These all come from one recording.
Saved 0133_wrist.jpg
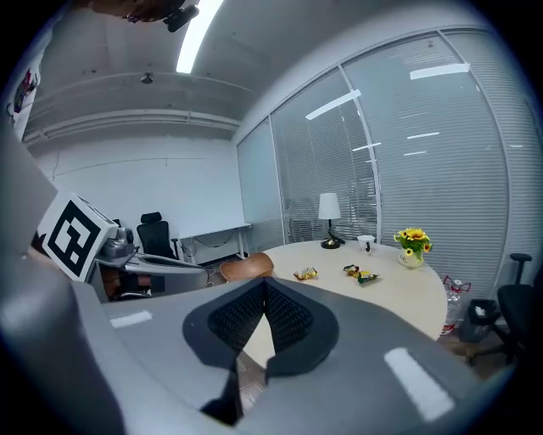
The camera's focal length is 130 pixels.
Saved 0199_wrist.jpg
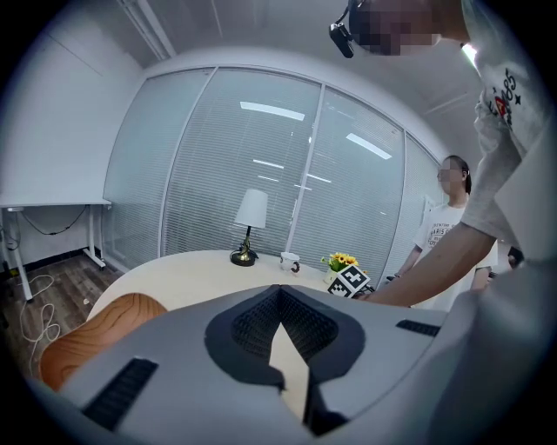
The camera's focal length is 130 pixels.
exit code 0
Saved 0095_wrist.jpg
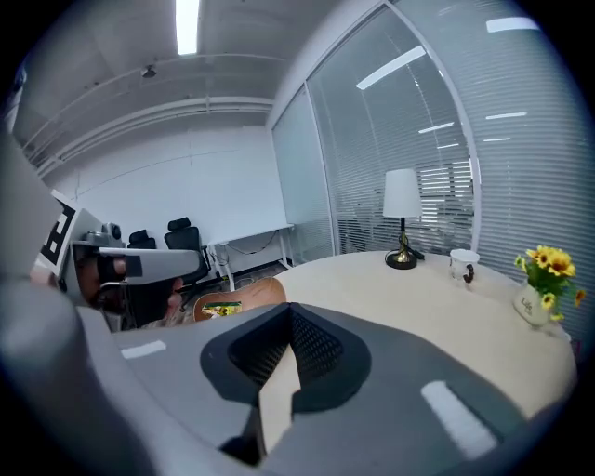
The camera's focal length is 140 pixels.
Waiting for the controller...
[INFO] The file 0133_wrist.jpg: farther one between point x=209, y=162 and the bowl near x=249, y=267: Point x=209, y=162.
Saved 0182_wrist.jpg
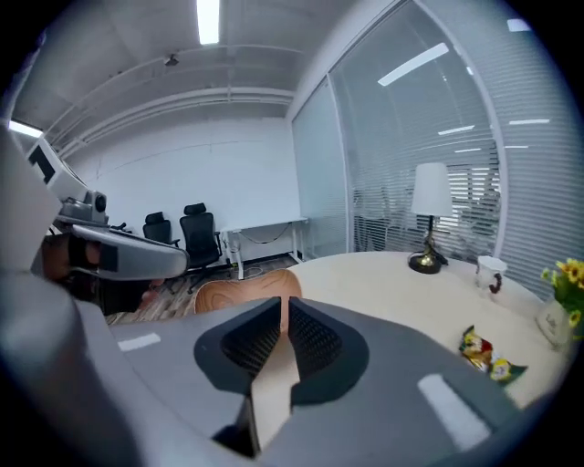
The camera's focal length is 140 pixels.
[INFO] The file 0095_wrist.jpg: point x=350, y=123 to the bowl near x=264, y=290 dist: 120.9 centimeters.
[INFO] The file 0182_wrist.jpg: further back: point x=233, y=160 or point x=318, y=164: Point x=233, y=160.
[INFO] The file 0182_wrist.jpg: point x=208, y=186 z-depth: 188.9 centimeters.
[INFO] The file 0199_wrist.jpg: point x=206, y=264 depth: 54.4 centimeters.
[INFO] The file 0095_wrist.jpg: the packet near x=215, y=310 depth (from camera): 33.1 centimeters.
